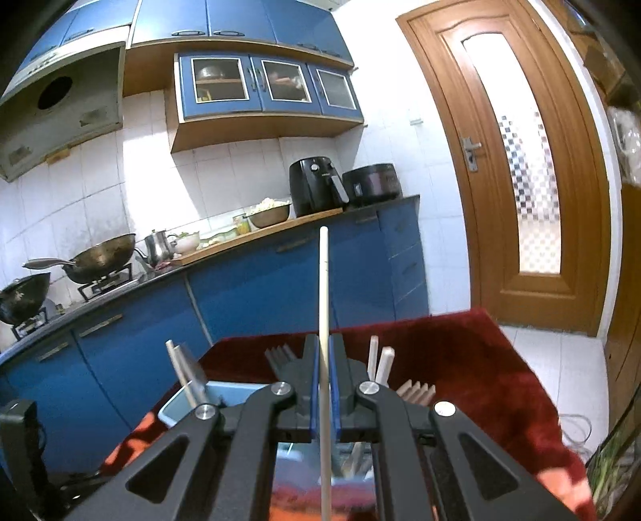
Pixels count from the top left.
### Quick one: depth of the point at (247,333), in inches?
That's 28 in.

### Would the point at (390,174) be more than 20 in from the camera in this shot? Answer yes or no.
yes

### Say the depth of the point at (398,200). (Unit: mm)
1160 mm.

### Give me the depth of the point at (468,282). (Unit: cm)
124 cm from the camera.

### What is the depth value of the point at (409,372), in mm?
I'd say 298 mm.

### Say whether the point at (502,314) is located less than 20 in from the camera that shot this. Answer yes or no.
no

